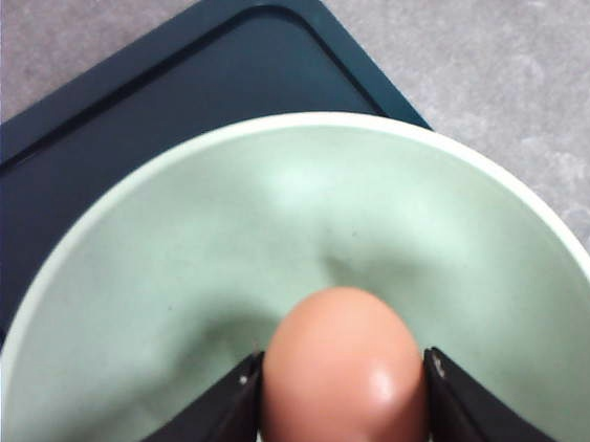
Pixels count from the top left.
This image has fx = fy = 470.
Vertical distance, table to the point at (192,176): 5.8 cm.
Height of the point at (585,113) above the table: 0.0 cm.
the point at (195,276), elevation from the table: 3.2 cm.
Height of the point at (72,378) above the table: 4.9 cm.
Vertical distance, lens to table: 16.6 cm.
